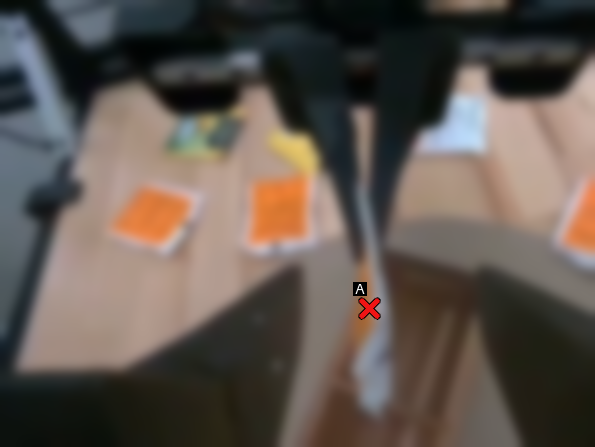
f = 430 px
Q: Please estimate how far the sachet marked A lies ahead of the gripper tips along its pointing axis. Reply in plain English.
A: 0.014 meters or so.
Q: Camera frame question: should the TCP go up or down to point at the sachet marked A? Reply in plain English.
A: Down, in its own frame.
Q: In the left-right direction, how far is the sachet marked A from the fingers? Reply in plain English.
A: It's 0.006 meters left.
